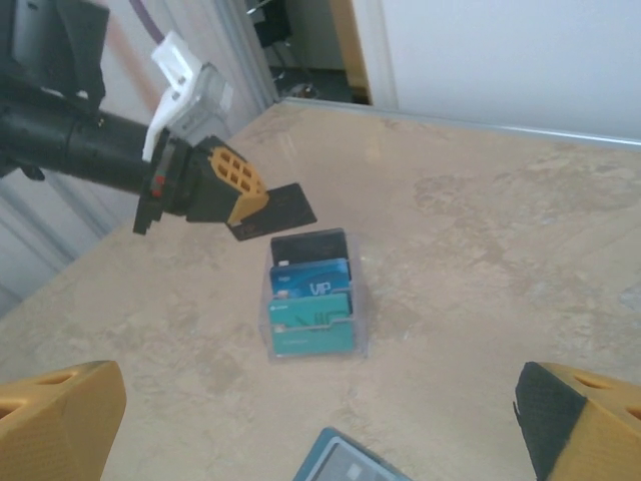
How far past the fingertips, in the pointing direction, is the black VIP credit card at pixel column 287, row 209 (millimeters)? approximately 261 mm
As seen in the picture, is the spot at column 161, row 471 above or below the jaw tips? below
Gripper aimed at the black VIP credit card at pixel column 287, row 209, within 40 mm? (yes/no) no
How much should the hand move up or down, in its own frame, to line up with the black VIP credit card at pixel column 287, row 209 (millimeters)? down 65 mm
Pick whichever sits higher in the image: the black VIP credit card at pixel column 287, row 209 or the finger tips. the black VIP credit card at pixel column 287, row 209
